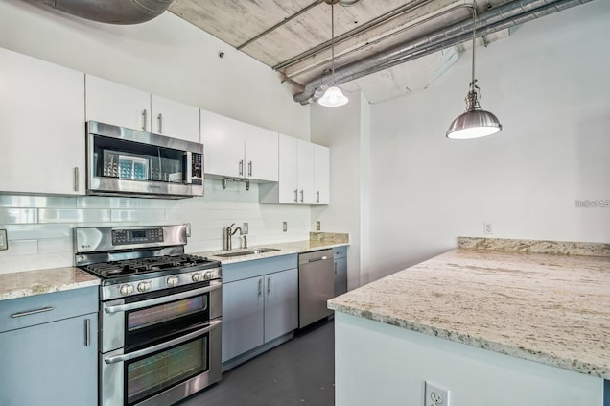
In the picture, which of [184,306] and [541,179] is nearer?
[184,306]

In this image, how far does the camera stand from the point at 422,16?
102 inches

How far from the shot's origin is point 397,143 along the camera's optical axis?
12.0 ft

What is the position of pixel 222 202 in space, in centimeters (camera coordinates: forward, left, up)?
(304, 84, 1)

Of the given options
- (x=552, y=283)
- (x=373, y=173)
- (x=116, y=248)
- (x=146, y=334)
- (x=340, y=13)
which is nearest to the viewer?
(x=552, y=283)

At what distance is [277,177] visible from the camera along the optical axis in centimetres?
325

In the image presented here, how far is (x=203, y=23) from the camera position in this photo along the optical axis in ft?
9.30

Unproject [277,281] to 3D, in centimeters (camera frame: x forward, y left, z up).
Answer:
(285, 26, -76)

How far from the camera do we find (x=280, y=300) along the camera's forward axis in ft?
9.46

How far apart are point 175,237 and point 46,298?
110 centimetres

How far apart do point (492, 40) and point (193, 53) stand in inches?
118

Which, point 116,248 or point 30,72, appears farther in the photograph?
point 116,248

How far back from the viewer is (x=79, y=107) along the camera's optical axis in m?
1.85

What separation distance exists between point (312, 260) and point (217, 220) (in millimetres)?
1093

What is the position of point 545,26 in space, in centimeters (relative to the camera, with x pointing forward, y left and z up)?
(281, -227, 167)

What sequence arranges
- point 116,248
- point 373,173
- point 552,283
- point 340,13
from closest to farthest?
point 552,283 < point 116,248 < point 340,13 < point 373,173

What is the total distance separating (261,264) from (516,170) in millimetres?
2634

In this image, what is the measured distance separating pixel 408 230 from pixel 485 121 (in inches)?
75.5

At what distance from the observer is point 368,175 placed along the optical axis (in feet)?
12.7

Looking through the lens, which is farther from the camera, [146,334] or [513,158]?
[513,158]

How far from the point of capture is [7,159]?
1.61 m

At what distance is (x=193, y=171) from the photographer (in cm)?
241

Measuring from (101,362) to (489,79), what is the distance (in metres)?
4.02
